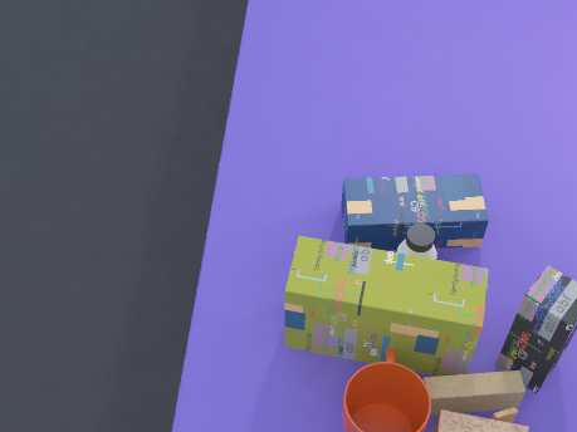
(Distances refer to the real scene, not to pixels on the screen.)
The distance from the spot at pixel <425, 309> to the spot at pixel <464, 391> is 10.7 cm.
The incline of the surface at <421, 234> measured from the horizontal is 0°.
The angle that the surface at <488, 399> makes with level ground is 89°.
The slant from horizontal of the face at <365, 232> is 90°.
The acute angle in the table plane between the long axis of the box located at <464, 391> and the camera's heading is 85°.
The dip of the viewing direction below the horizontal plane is 54°.
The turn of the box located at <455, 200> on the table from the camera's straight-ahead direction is 87°.
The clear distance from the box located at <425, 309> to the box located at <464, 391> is 1.2 cm.
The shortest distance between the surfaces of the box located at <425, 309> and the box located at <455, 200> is 7.3 cm.
